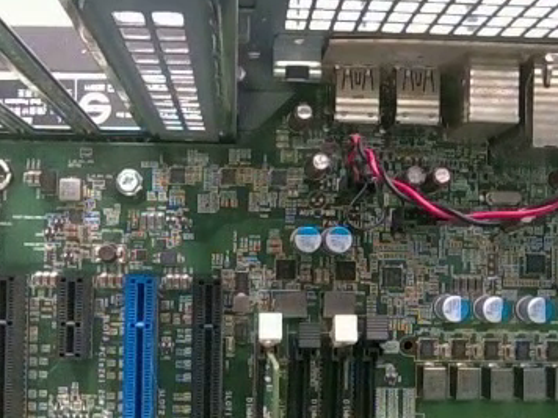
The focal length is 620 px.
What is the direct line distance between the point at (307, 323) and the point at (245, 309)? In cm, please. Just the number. 2.5
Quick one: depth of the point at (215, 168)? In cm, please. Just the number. 19.7
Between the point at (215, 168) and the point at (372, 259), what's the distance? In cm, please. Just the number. 5.7
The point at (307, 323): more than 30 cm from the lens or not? no
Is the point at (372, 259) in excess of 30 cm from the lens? no
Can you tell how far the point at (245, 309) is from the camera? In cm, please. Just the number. 19.2
